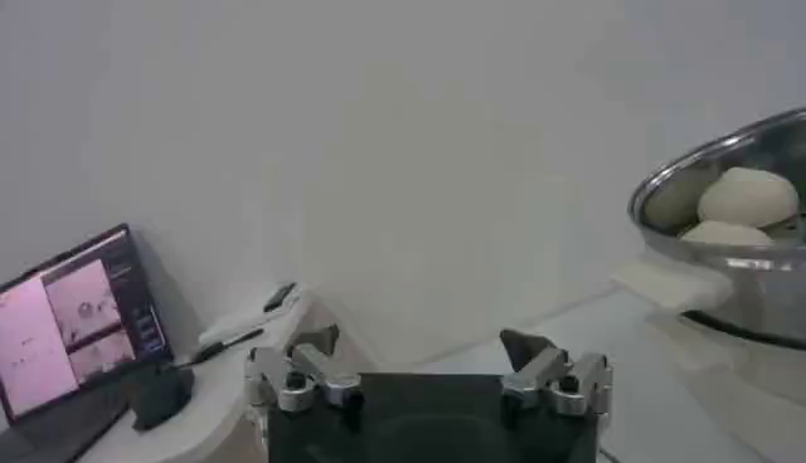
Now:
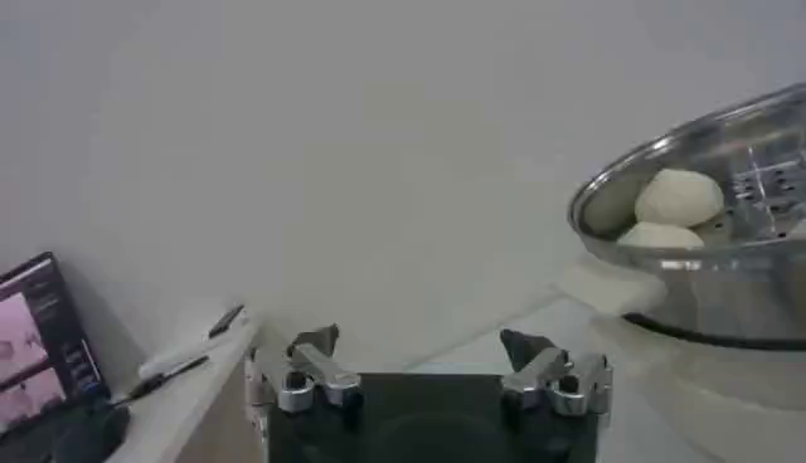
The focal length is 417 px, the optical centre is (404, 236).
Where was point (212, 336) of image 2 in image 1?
[266, 310]
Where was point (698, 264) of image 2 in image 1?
[769, 264]
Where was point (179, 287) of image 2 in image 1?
[237, 263]
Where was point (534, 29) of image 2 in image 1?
[599, 21]
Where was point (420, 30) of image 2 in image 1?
[481, 21]
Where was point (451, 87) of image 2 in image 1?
[509, 78]
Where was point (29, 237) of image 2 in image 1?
[108, 209]
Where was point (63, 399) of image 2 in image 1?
[133, 358]
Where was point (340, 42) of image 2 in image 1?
[401, 31]
